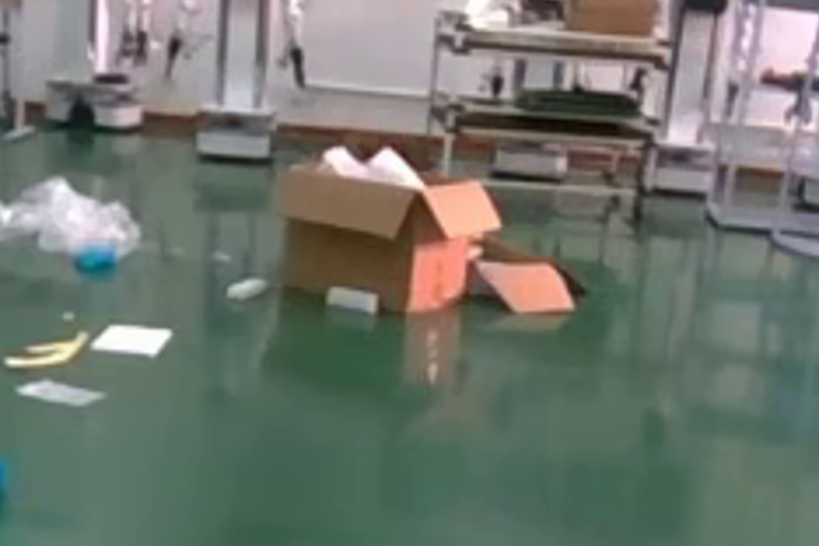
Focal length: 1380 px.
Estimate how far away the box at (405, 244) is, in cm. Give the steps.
Real span: about 58.6 cm
Edge pixels: (288, 233), (469, 251)
Apparent span = sqrt((469 - 288)^2 + (251 - 233)^2) = 182 px
Depth = focal length * real span / apparent span = 1380 * 58.6 / 182 = 444.3 cm
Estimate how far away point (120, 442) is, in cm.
309.7
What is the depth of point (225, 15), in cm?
650.8
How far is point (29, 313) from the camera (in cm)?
397.5
